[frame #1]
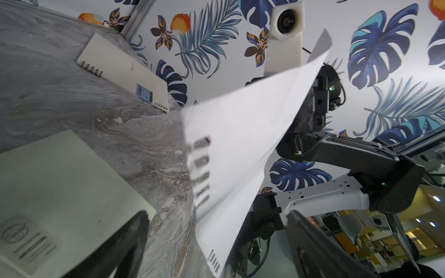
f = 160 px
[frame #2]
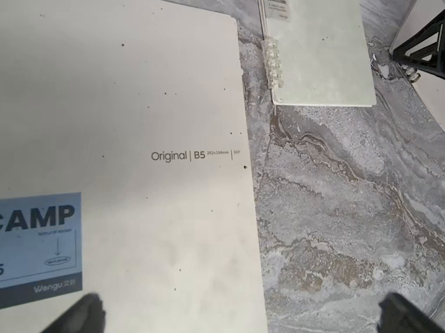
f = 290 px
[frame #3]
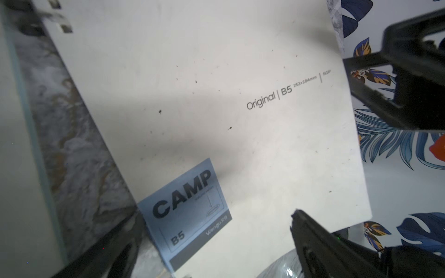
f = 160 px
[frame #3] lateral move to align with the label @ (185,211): 2.5 centimeters to the left
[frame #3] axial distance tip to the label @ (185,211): 1.5 centimeters
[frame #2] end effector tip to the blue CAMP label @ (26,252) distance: 15.1 centimeters
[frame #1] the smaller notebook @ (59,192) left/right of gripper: left
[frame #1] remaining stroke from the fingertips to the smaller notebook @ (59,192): 10.3 centimeters
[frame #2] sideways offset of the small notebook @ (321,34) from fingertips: 8.7 centimeters to the right
